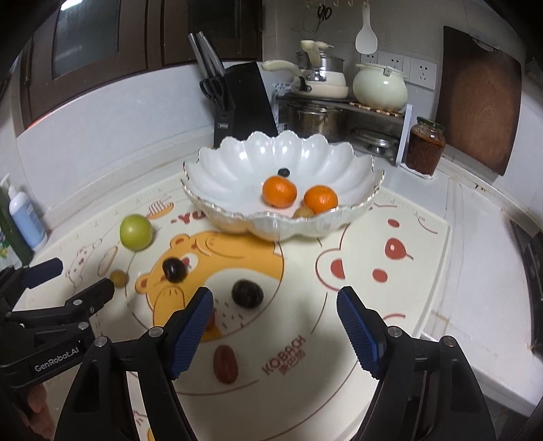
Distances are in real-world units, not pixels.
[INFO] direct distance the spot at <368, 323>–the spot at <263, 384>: 11 cm
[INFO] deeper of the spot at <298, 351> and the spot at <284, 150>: the spot at <284, 150>
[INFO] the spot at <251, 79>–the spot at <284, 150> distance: 22 cm
